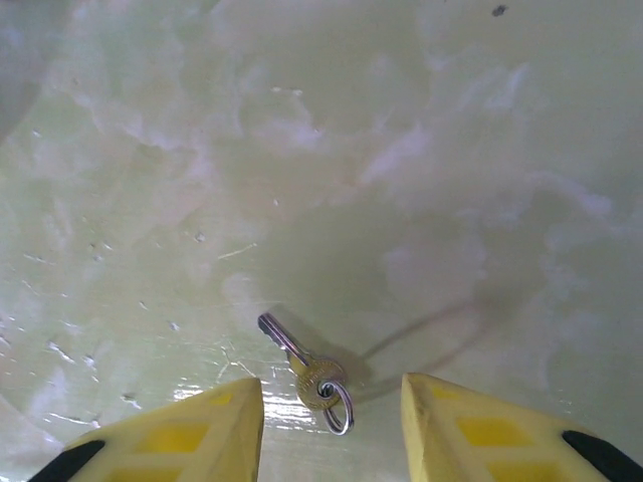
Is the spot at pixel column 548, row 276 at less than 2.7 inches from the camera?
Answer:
No
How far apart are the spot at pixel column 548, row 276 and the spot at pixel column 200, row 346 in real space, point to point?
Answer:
4.2 inches
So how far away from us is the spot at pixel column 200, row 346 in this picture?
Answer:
5.1 inches
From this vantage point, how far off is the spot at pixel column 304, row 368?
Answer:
4.7 inches
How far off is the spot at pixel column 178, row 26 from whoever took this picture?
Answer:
5.2 inches
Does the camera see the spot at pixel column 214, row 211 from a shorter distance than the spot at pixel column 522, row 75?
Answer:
No
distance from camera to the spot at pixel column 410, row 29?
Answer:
4.4 inches
